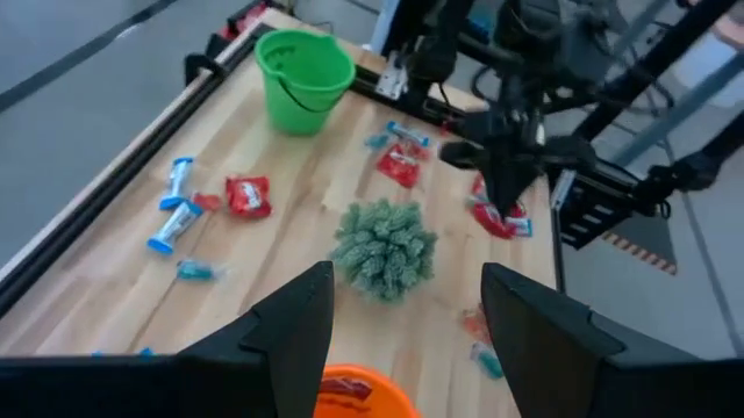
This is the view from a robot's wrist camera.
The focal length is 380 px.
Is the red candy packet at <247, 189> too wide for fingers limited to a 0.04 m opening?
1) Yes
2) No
1
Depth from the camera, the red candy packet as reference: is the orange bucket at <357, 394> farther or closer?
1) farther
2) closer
2
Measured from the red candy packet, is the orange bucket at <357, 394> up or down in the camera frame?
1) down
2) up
1
